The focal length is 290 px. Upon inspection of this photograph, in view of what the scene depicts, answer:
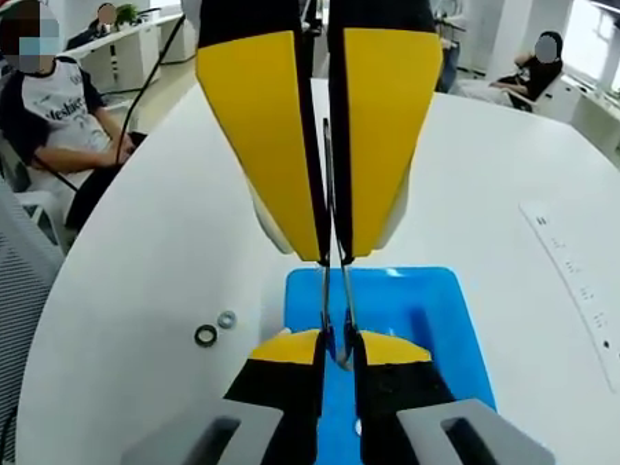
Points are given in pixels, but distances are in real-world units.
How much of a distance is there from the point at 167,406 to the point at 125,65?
3689 millimetres

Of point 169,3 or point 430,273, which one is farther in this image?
point 169,3

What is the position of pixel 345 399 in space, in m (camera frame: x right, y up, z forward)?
(0.021, -0.118, 0.179)

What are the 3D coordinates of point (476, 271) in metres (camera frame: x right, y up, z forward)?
(0.166, -0.044, 0.258)

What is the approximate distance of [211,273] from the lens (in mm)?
251

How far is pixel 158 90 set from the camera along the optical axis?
8.577ft

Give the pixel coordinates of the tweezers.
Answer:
[348,290]

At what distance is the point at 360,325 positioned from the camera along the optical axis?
0.720 ft

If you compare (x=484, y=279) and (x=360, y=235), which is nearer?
(x=360, y=235)

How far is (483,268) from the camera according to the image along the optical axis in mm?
260

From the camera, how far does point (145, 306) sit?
0.221 m

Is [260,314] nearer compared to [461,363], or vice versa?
[461,363]

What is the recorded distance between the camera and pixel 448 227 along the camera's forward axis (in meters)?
0.300

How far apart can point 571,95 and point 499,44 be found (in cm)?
173.7

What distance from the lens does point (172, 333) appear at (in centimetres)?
20.8

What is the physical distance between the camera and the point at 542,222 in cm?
30.8

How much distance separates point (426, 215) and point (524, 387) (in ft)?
0.711

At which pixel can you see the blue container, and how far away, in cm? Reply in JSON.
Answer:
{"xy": [437, 307], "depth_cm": 20.4}

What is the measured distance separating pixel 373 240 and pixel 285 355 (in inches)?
2.13
